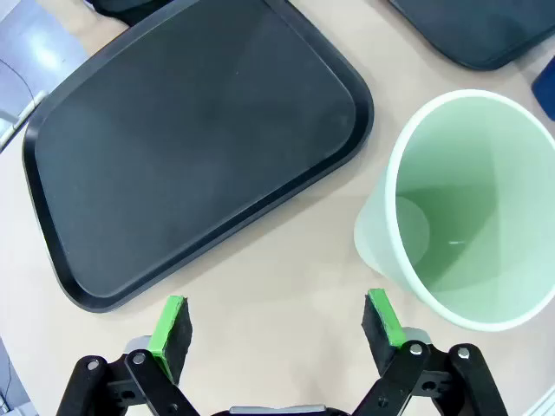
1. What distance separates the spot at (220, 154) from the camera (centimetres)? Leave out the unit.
26
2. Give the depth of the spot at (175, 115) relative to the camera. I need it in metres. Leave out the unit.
0.27
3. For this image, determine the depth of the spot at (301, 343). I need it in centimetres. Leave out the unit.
24
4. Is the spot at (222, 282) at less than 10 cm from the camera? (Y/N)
N
